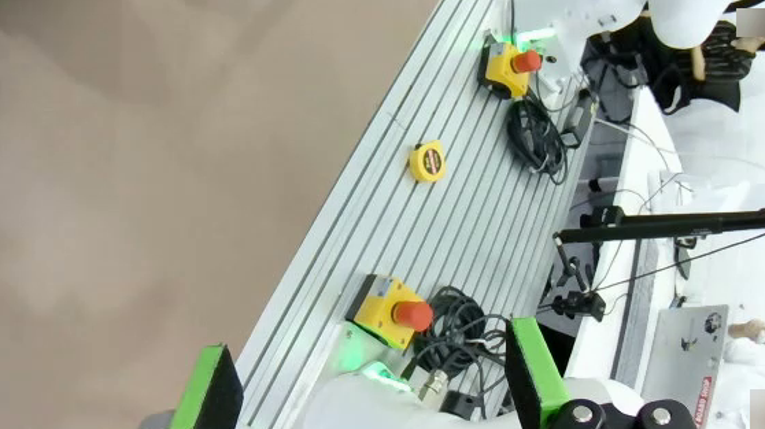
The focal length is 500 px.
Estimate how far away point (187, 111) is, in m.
0.395
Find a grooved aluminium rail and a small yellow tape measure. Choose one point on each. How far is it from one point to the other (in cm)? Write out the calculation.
Grooved aluminium rail: pixel (475, 229), depth ≈ 83.5 cm
Small yellow tape measure: pixel (425, 159), depth ≈ 74.5 cm
Gap across the image ≈ 14.7 cm
Depth gap = 83.5 − 74.5 = 9.0 cm
Straight-line distance = √(gap across the image² + depth gap²) = √(14.7² + 9.0²) = 17.2 cm
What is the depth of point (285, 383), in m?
0.598
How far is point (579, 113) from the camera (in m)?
1.035
